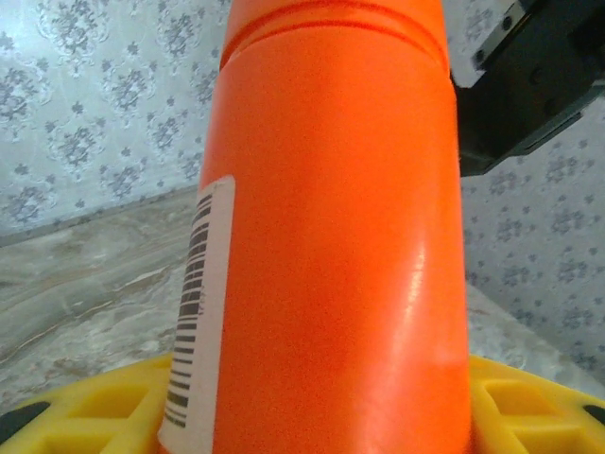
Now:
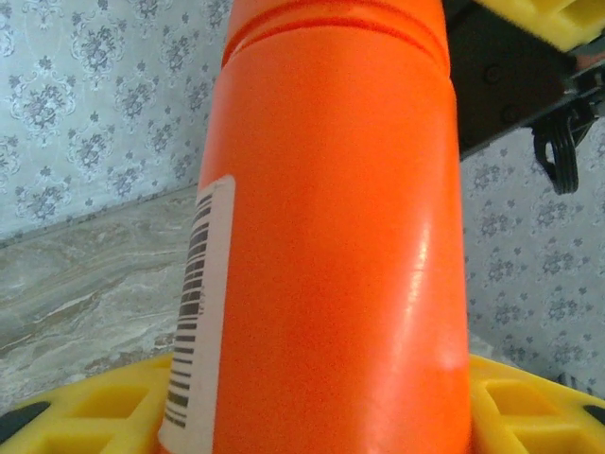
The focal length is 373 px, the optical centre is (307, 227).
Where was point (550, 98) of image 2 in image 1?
moved
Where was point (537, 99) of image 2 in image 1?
moved
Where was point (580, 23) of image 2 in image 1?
out of view
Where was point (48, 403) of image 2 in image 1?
on the gripper
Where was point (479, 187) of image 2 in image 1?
[552, 181]
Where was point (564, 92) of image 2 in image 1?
moved
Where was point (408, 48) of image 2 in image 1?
moved
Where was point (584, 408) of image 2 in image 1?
on the gripper
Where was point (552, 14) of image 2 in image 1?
out of view
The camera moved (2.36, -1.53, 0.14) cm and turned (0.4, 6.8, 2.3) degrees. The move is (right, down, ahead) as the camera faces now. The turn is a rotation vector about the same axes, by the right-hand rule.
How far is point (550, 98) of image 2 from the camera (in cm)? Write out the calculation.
In image 1: it moved, so can't triangulate
Depth ≈ 11.0 cm
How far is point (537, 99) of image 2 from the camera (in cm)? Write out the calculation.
In image 1: it moved, so can't triangulate
Depth ≈ 11.3 cm
